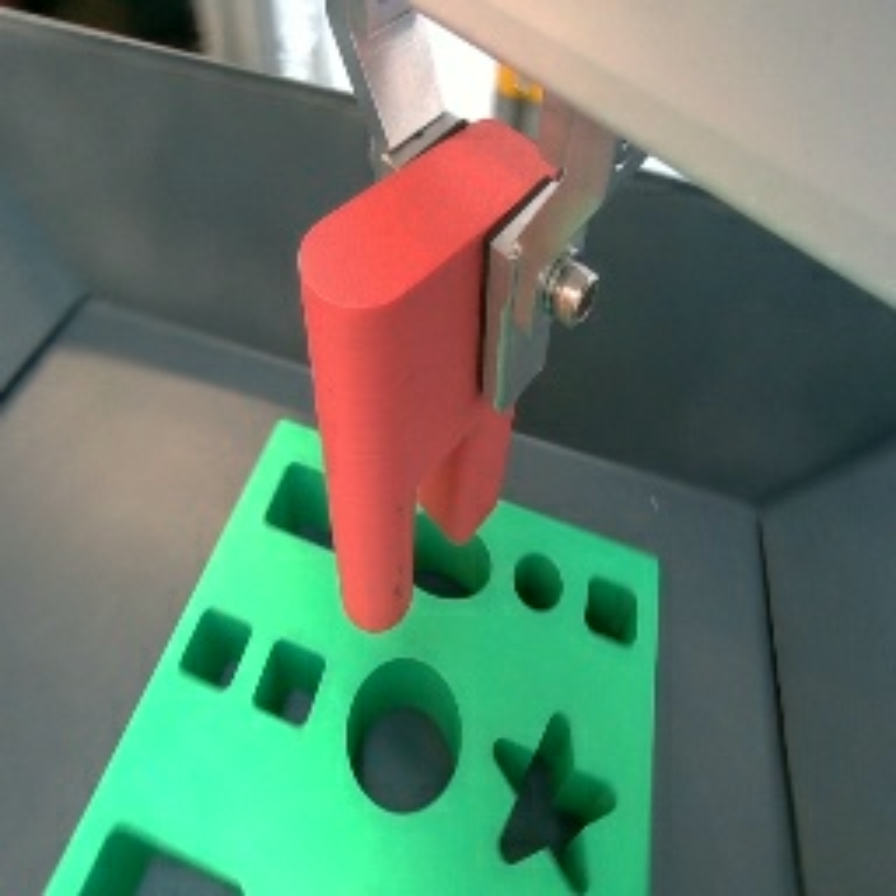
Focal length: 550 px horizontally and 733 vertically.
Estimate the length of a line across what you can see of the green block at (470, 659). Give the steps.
Physical size: about 24.0 cm
Edge pixels: (162, 659), (652, 659)
Apparent size = 652 - 162 = 490 px
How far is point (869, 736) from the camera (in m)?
0.28
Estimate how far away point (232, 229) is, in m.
0.38
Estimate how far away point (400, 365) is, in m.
0.11
